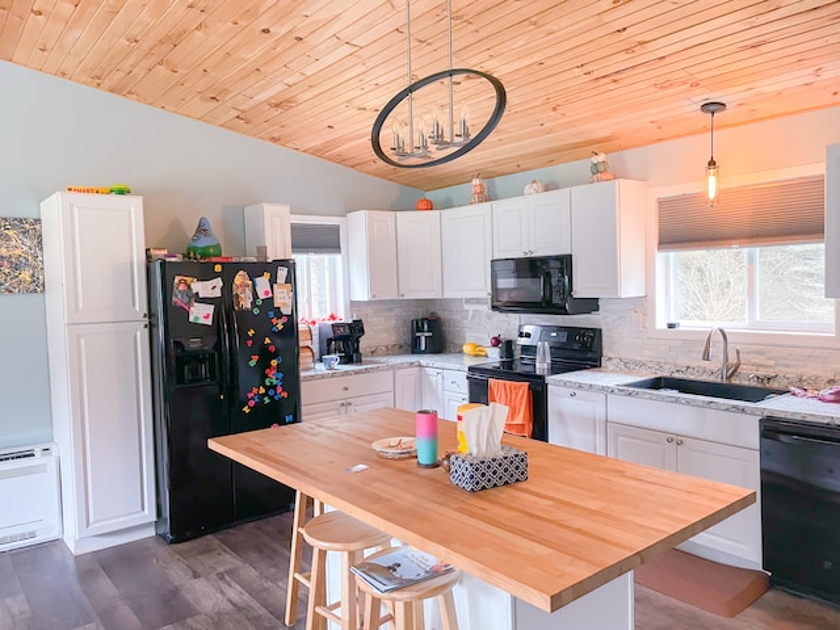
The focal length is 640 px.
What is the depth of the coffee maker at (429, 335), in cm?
556.2
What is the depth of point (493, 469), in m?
1.94
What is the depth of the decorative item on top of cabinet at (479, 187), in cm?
493.0
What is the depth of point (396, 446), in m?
2.35
